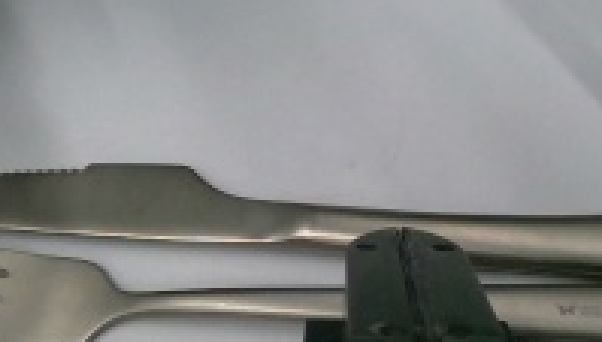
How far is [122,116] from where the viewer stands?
0.178 m

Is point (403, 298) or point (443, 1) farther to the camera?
point (443, 1)

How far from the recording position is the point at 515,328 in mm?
126

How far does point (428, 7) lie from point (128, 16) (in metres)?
0.086

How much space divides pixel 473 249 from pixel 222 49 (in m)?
0.091

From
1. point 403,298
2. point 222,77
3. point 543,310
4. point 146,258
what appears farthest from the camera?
point 222,77

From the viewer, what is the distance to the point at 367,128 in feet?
0.534

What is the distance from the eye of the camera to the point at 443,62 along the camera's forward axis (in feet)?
0.559

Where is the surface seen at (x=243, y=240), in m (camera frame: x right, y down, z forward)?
(-0.013, 0.016, 0.146)

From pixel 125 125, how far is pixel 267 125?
0.038 metres

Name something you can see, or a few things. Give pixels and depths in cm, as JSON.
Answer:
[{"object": "fork", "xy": [146, 304], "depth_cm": 14.3}, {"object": "knife", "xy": [328, 222], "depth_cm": 14.4}]

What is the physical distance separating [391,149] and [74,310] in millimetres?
81

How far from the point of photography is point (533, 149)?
15.2cm

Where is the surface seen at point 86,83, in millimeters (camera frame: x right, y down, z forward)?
(-59, -24, 187)

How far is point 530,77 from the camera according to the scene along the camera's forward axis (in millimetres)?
163

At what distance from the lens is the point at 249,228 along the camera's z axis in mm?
148

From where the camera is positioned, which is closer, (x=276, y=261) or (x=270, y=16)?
(x=276, y=261)

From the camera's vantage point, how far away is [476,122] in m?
0.158
